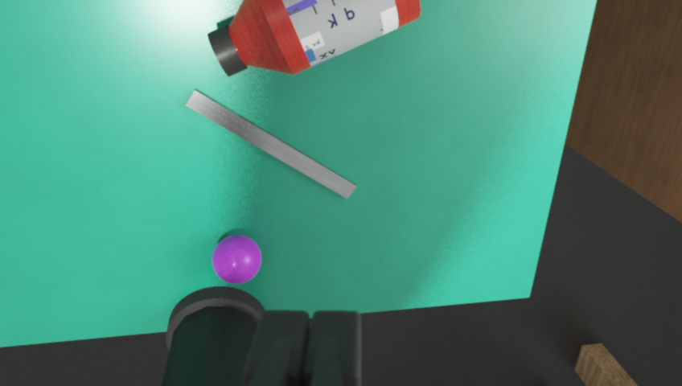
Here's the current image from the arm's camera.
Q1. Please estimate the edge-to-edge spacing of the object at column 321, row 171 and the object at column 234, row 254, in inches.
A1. 3

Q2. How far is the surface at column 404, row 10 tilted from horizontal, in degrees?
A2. 34

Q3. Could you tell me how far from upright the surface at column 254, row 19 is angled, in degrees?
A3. 44

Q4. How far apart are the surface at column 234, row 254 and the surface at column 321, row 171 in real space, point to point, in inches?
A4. 4

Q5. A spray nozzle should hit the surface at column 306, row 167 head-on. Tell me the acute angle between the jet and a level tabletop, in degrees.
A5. 90

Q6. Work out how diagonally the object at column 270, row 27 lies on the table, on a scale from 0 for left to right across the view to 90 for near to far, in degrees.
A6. 22

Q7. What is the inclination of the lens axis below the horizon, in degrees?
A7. 62

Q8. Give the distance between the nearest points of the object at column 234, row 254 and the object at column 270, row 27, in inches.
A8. 5

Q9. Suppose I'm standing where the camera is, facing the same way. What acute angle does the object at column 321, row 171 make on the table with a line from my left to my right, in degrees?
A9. 36

